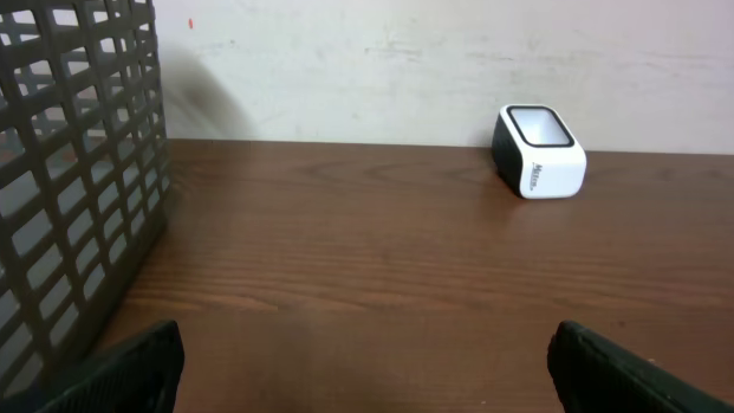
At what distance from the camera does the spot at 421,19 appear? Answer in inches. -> The depth is 20.7 in.
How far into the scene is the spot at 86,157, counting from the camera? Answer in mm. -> It's about 238 mm away.
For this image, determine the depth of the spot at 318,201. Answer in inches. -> Approximately 18.2 in.
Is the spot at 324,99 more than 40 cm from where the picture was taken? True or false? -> True
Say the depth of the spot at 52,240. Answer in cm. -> The depth is 21.1 cm.
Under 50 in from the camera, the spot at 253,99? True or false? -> True
